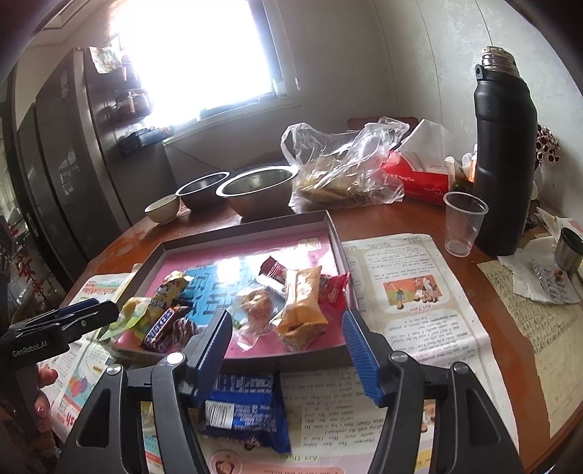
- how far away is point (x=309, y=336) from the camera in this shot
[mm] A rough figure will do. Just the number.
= 172
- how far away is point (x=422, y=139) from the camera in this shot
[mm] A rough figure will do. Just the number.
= 331
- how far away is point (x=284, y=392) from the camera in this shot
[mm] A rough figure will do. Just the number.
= 164
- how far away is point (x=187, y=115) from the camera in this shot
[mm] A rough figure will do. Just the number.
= 1156
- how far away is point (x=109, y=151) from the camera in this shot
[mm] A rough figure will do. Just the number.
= 716
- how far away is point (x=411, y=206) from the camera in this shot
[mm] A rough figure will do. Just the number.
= 377
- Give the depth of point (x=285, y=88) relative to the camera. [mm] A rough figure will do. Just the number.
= 1056
